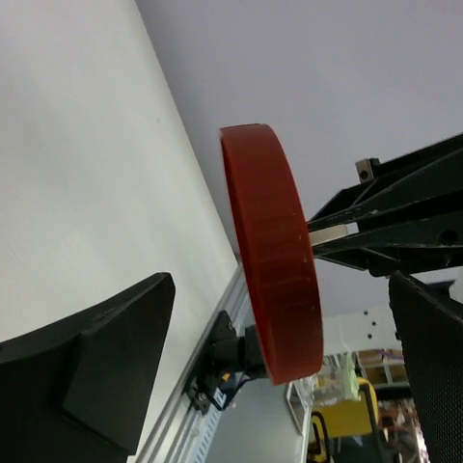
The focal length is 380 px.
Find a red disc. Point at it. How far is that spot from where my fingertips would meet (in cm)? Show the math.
Where the fingertips would meet: pixel (277, 280), depth: about 14.9 cm
Red disc: pixel (266, 209), depth: about 12.2 cm
Ahead = object depth - fingertip depth = 12.2 - 14.9 = -2.7 cm
Right of the fingertips: about -0.4 cm
Down from the fingertips: about -2.6 cm
Straight-line distance = sqrt(ahead^2 + right^2 + down^2) = sqrt((-2.7)^2 + (-0.4)^2 + (-2.6)^2) = 3.8 cm
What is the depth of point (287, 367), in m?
0.142
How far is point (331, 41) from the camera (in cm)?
69.6
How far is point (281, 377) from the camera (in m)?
0.146
